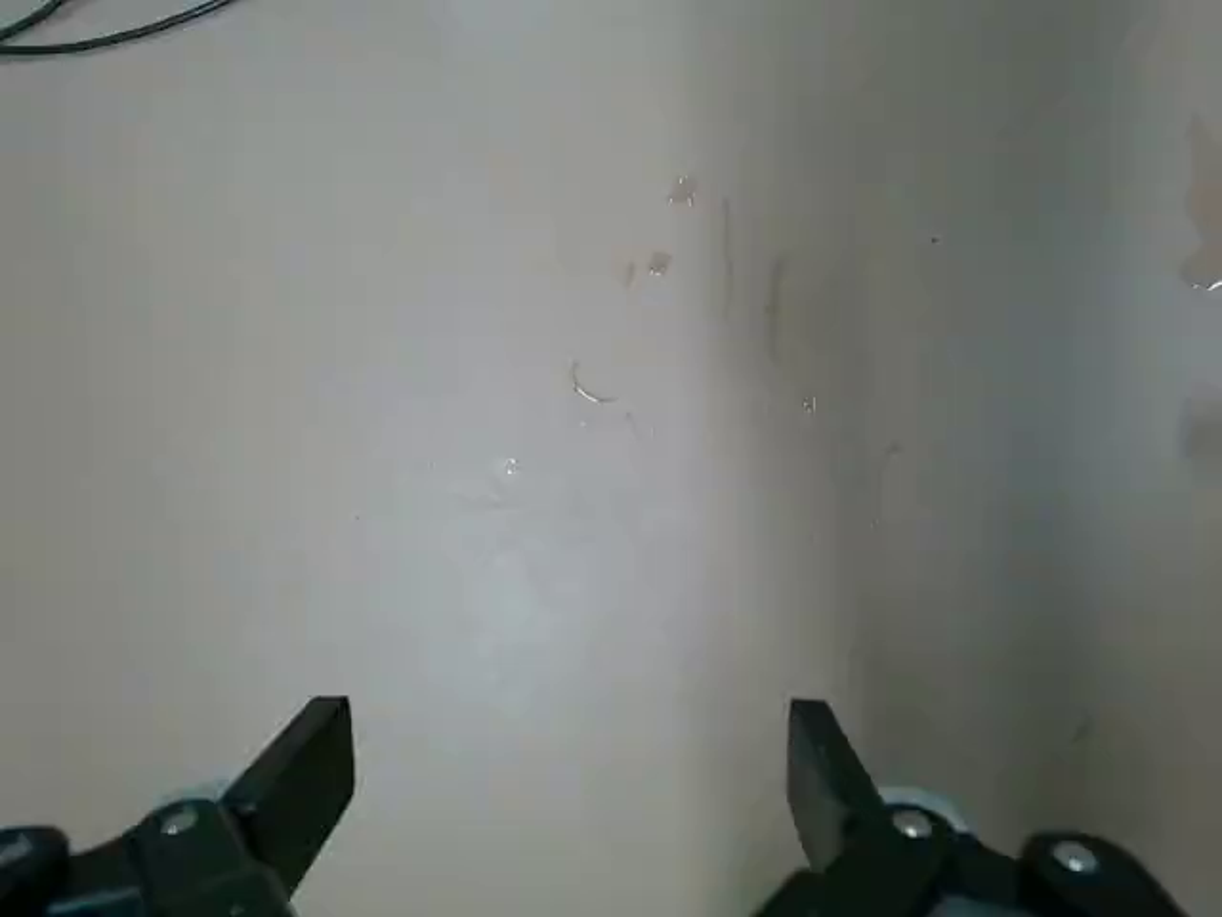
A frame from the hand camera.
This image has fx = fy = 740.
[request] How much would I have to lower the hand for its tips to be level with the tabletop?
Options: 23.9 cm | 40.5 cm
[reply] 40.5 cm
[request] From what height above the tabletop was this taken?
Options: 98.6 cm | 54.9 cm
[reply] 54.9 cm
